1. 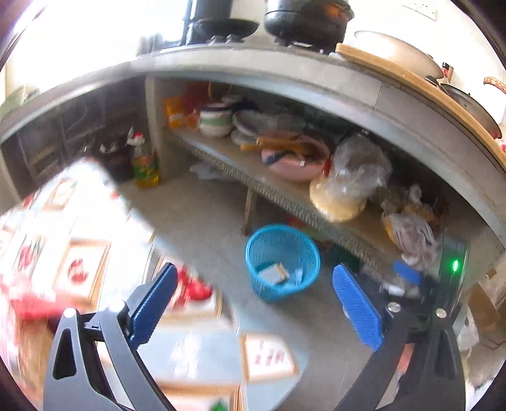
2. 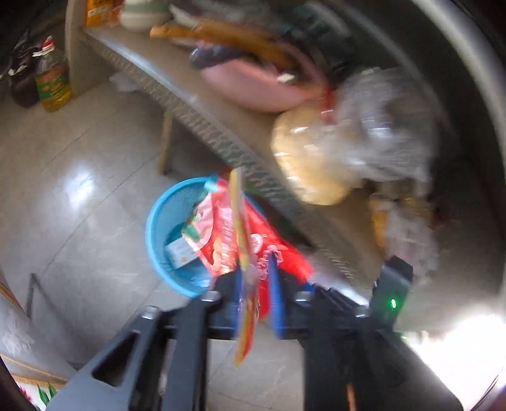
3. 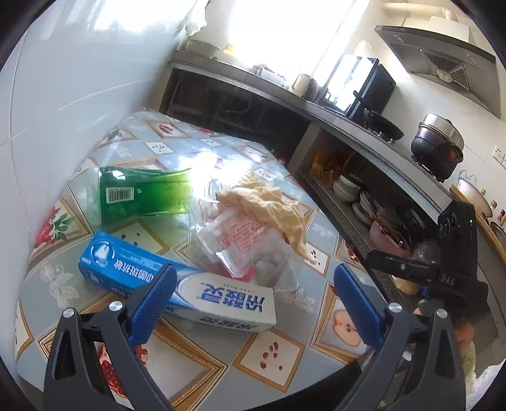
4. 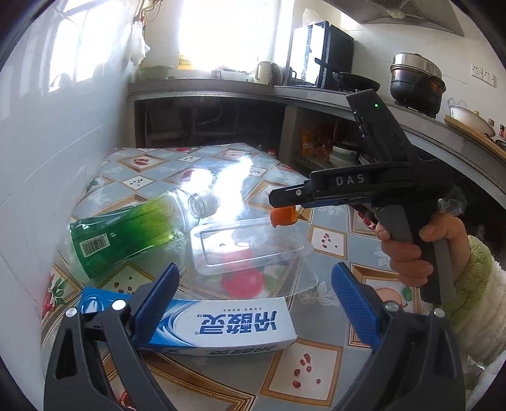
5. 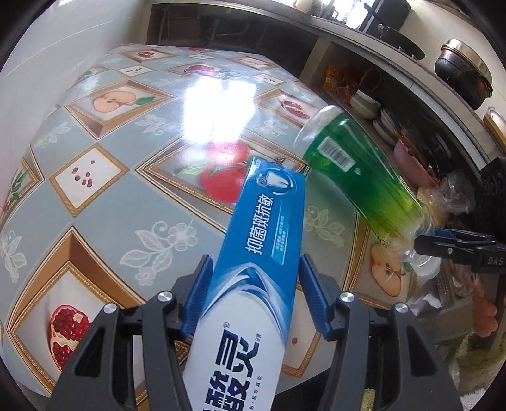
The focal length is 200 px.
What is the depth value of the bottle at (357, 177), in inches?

6.3

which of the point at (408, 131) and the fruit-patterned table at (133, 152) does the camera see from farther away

point at (408, 131)

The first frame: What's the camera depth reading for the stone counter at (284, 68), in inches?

11.9

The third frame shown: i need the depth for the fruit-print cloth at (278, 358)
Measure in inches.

6.6

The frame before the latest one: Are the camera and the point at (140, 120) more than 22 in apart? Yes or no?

Yes.

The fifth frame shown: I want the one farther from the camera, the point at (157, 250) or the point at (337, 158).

point at (337, 158)

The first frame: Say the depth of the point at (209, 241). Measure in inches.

34.1

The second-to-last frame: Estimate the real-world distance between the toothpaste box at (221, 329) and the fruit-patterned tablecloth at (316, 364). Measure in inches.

3.9

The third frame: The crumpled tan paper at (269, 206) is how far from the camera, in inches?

7.6

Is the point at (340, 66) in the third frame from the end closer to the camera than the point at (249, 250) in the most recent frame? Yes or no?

No.

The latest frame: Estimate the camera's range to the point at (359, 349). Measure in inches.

1.8

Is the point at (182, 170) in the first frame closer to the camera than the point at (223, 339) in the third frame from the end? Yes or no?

No.

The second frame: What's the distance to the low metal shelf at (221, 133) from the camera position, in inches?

10.8

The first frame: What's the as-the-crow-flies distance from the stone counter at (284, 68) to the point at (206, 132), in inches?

22.6

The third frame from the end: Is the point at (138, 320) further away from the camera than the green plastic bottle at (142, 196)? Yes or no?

No.

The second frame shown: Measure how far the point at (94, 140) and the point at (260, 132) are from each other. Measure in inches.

23.8

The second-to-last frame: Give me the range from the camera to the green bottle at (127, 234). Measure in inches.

7.2

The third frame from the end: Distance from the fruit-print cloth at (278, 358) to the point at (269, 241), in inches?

5.2

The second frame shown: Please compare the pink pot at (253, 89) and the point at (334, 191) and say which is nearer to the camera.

pink pot at (253, 89)

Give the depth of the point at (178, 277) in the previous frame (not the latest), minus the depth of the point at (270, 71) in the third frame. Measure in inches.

-50.3

